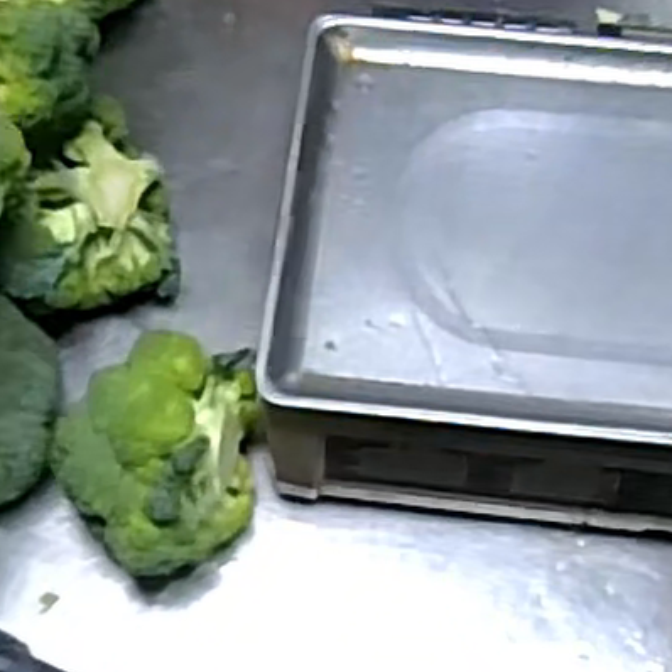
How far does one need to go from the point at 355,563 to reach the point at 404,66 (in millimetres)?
287

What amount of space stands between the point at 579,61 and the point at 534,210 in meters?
0.103

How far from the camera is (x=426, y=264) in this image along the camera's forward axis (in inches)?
24.29

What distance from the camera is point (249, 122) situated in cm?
80.0

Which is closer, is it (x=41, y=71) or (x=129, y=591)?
(x=41, y=71)

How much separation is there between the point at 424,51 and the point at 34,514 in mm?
349

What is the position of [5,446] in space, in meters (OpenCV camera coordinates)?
(-0.174, 0.058, 0.613)

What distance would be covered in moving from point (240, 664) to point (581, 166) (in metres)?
0.334

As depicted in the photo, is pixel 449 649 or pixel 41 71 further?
pixel 449 649

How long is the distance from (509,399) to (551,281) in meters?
0.074

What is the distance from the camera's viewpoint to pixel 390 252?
61.8 cm

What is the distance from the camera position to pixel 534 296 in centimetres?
60.7

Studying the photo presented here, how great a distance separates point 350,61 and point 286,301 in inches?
6.26

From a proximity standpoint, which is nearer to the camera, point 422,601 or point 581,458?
point 581,458

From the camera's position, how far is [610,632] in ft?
2.090

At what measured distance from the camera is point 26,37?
1.882 feet

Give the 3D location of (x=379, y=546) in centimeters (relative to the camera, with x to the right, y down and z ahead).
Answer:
(2.5, 12.1, 66.5)

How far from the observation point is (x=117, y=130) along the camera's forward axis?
0.699 metres

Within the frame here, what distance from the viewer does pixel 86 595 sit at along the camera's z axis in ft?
2.106

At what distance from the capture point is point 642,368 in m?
0.583

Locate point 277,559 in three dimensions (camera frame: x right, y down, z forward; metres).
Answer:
(-0.033, 0.128, 0.661)
